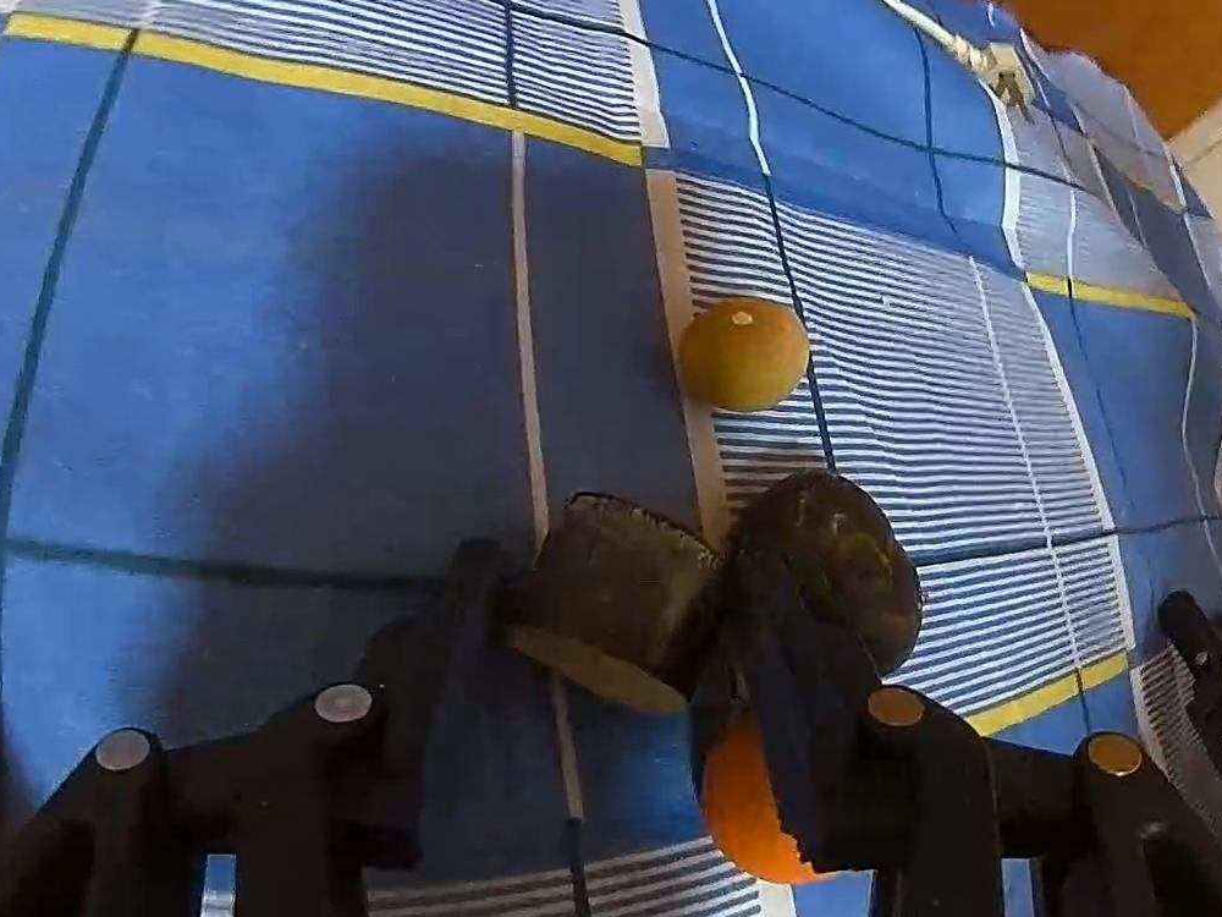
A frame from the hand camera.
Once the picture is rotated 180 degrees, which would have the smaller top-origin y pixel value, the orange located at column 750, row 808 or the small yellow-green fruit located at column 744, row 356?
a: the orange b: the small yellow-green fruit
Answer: a: the orange
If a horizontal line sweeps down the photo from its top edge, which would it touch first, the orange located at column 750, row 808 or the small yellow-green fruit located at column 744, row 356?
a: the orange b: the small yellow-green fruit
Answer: b: the small yellow-green fruit
